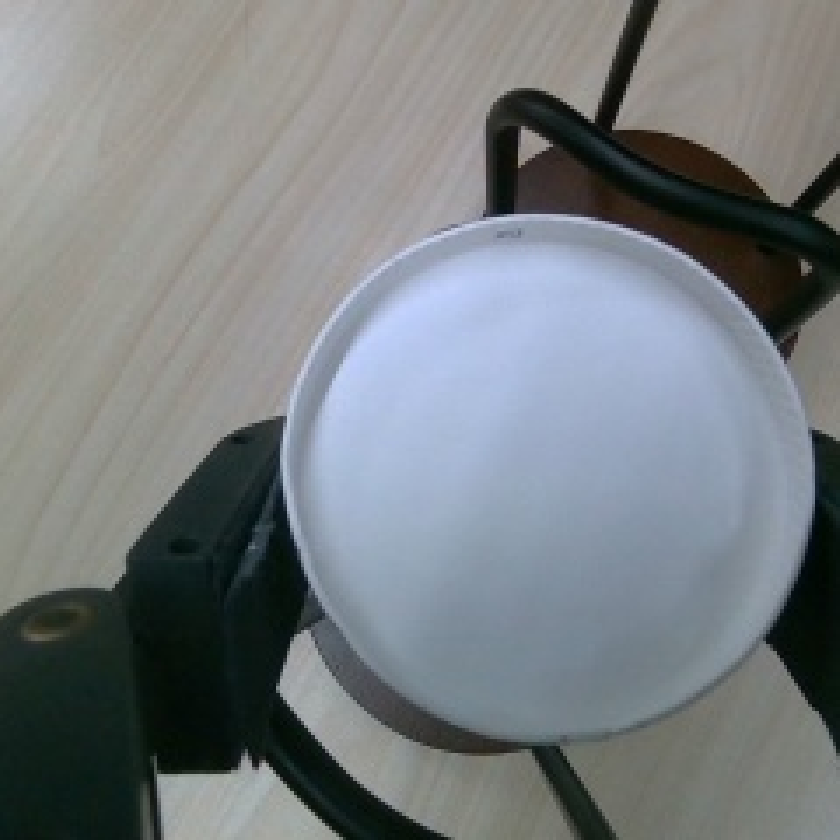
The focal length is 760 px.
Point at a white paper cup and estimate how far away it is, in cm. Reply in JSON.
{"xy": [547, 449], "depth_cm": 8.0}
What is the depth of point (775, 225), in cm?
11.8
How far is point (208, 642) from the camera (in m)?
0.07
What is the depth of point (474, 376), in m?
0.08
